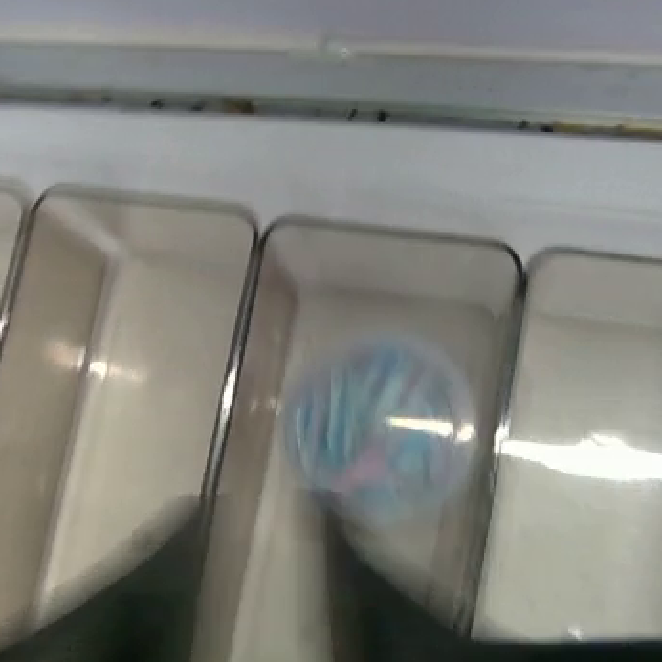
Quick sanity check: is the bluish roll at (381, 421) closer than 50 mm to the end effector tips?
no
